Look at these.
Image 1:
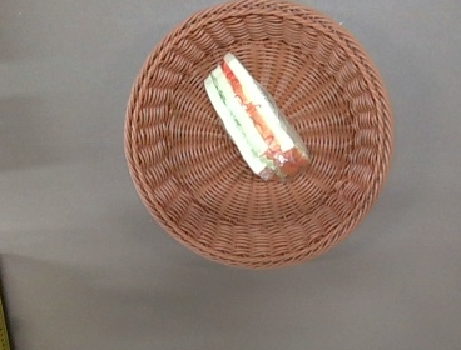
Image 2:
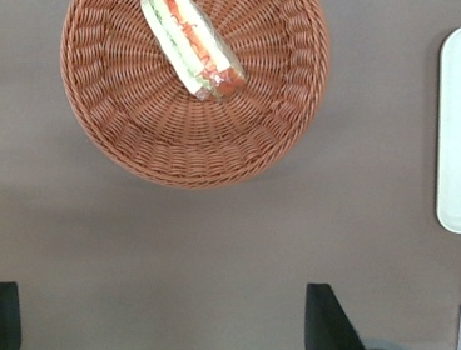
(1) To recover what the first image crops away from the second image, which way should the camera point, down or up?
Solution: Down.
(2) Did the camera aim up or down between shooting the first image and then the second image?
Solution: Down.
